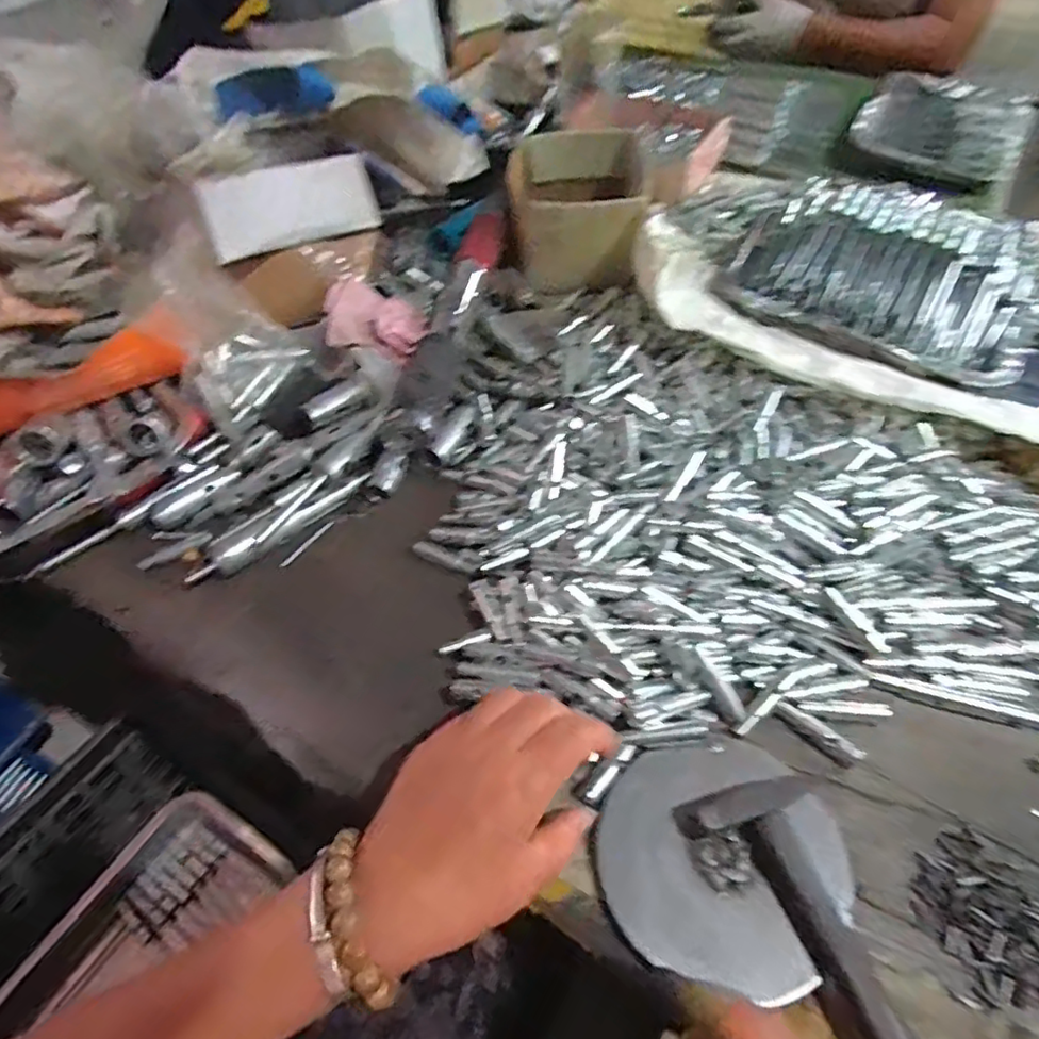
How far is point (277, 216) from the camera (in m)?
0.541
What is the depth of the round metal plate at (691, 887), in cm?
34.2
